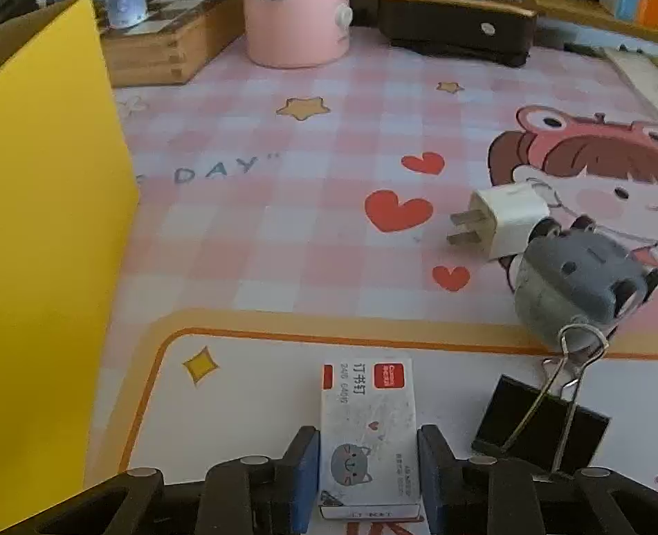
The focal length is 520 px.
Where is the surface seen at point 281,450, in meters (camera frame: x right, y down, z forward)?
(-0.017, 0.061, 0.166)

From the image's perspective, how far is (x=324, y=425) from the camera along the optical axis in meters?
0.141

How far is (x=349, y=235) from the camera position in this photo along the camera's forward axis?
0.794ft

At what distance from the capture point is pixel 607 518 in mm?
66

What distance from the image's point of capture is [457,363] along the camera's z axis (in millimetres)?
188

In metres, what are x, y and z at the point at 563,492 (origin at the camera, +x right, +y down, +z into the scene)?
(0.043, 0.041, 0.082)

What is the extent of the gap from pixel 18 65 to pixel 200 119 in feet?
0.653

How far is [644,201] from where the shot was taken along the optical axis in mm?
261

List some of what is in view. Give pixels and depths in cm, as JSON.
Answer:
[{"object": "black binder clip", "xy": [541, 432], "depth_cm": 15.1}, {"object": "dark brown case", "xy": [454, 23], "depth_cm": 37.9}, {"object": "grey toy car", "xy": [576, 283], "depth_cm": 15.2}, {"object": "small white staple box", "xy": [368, 435], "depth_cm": 13.9}, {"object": "white plug adapter", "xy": [510, 221], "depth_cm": 20.9}]

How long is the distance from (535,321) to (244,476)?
0.118m

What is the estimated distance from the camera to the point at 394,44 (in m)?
0.416

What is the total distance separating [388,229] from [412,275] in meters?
0.032

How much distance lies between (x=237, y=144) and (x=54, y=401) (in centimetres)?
19.9

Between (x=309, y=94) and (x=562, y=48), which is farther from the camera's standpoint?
(x=562, y=48)

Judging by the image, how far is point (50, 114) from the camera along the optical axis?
0.533 feet

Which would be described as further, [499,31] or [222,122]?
[499,31]

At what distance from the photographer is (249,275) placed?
0.226 metres

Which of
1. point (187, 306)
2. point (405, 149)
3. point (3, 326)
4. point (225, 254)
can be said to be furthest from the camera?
point (405, 149)
